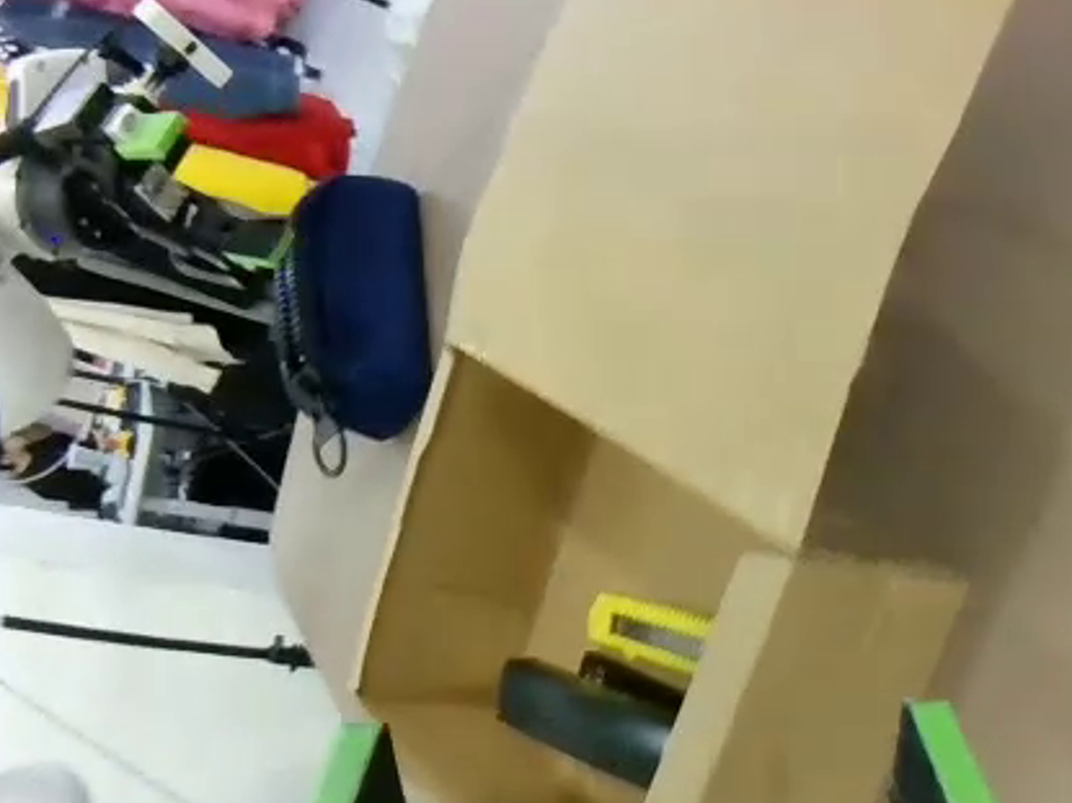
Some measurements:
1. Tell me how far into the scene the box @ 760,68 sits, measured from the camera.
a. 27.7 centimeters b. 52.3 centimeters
a. 27.7 centimeters
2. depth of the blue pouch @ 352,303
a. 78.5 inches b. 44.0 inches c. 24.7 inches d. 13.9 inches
c. 24.7 inches
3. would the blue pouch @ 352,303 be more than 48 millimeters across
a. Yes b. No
a. Yes
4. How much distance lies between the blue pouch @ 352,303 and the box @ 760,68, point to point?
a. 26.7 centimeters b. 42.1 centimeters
b. 42.1 centimeters
